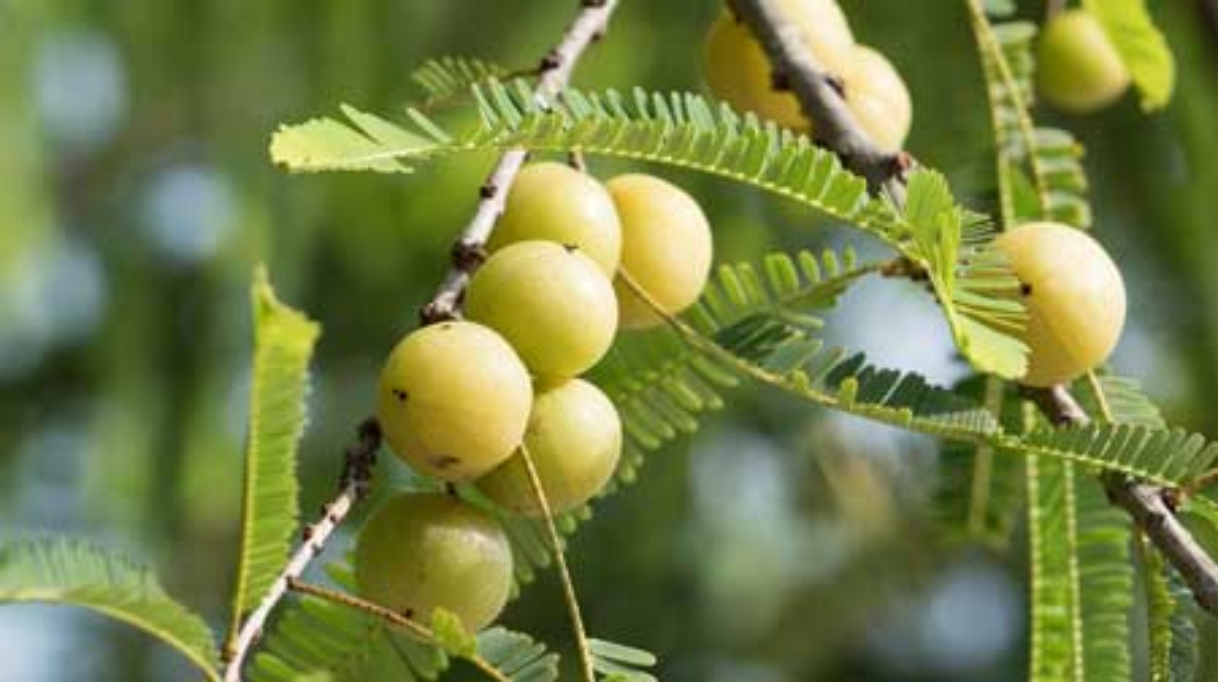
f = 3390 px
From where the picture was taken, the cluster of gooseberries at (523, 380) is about 21 inches away.
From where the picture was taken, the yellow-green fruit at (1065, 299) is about 23 inches away.
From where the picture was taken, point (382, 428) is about 22 inches away.
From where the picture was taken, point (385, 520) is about 22 inches away.
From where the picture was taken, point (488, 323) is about 22 inches away.
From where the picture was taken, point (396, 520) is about 22 inches away.
